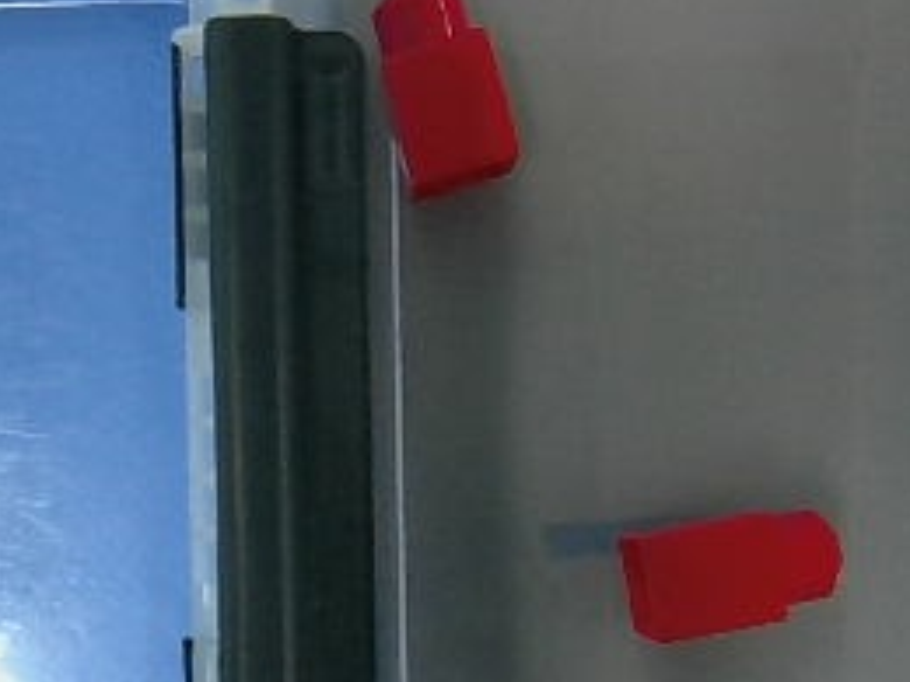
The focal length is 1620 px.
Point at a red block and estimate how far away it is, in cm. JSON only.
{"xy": [715, 578], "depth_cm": 45.9}
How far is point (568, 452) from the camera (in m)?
0.49
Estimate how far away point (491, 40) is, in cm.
49.0
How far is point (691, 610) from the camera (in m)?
0.46
